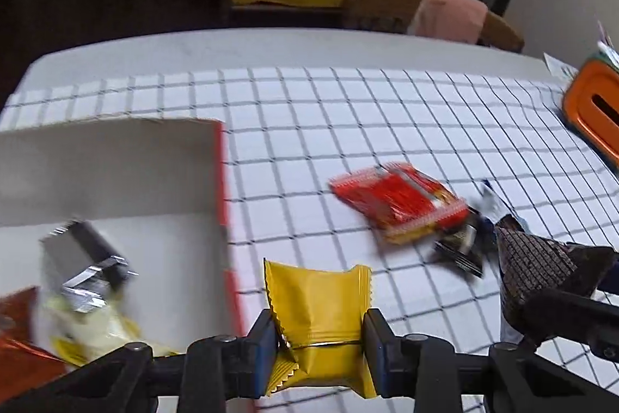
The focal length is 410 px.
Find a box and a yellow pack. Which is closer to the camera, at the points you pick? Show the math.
Box: pixel (69, 181), depth ~ 28.5 cm
Yellow pack: pixel (317, 322), depth ~ 14.3 cm
Compare the depths: 14.3 < 28.5
Closer: yellow pack
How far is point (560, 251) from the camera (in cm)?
14.1
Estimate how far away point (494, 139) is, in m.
0.517
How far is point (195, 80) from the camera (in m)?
0.465
